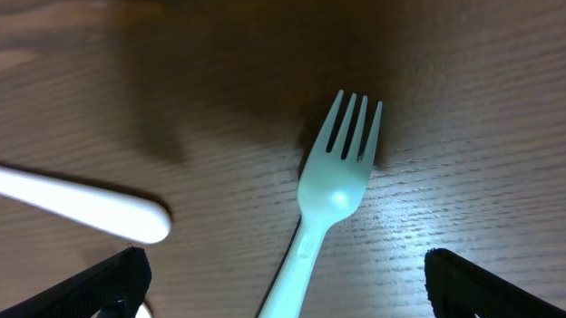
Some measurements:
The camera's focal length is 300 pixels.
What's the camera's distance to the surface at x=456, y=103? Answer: 11.0cm or so.
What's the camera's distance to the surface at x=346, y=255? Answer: 13.9cm or so.
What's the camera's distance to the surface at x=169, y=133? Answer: 12.8cm or so.
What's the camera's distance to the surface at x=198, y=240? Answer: 14.6cm or so.
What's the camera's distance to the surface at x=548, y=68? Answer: 10.3cm or so.
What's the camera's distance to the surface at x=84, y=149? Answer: 13.6cm or so.
